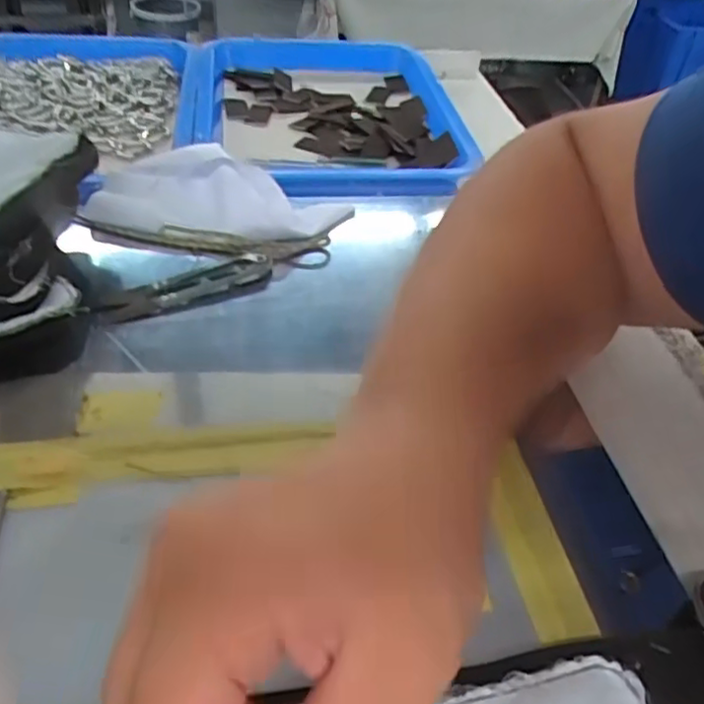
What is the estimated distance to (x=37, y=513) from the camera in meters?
0.271

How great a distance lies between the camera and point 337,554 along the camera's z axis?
0.527ft

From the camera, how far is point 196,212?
421 millimetres

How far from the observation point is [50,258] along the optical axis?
35.9 cm

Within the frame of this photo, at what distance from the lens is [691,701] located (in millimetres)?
233

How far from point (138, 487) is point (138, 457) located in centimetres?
1.5

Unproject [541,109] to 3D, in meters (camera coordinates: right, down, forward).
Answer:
(0.711, -0.907, 2.447)

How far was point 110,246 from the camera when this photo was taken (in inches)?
16.25

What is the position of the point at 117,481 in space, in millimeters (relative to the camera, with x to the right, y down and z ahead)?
(-101, 56, 283)

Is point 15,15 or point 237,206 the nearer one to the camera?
point 237,206

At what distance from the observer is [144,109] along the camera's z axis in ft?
1.873

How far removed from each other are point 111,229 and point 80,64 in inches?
11.11

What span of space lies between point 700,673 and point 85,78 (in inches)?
24.62

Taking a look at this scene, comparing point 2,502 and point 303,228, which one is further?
point 303,228

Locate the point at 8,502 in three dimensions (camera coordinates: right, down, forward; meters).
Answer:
(-0.143, 0.062, 0.271)

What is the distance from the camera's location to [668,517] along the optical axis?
12.70 inches

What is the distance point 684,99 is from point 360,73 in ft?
1.417

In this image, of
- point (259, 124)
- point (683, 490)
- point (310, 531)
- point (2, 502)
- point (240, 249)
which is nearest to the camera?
point (310, 531)

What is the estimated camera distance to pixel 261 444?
305 millimetres

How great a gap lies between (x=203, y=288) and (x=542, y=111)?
2370 mm

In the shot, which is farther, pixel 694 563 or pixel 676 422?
pixel 676 422

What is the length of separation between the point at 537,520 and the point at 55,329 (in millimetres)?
263

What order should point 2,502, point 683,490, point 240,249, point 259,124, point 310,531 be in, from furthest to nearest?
point 259,124 → point 240,249 → point 683,490 → point 2,502 → point 310,531
